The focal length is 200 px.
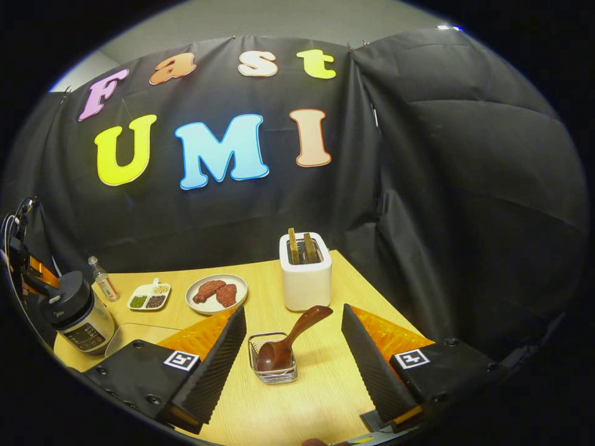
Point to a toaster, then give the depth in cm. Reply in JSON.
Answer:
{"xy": [305, 272], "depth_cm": 42.5}

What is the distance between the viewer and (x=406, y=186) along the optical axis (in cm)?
78.4

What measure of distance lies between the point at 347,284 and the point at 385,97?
97.7cm

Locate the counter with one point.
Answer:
(322, 396)

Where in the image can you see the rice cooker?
[78, 315]

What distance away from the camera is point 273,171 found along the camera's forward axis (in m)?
0.78

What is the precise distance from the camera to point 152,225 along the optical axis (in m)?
0.67

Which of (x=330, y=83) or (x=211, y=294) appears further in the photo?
(x=330, y=83)

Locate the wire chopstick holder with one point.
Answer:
(278, 378)

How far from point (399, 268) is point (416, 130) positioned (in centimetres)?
69.5

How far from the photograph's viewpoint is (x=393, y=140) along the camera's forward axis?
783 mm

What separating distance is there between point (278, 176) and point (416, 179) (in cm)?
59.1

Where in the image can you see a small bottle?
(104, 278)

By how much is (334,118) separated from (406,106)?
0.36 m

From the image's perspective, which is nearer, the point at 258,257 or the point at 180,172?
the point at 180,172

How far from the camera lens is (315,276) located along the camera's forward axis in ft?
1.41

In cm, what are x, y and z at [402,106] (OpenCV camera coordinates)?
(47.8, -60.1, 65.7)

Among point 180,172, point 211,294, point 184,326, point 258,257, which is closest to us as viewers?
point 184,326

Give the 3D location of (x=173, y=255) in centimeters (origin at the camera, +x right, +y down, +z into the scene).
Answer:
(-53.0, 15.5, 72.4)

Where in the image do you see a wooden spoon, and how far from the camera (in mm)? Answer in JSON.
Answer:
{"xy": [308, 321], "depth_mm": 246}

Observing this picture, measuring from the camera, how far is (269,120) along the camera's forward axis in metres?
0.72

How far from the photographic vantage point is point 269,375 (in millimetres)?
220

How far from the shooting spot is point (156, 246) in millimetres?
689
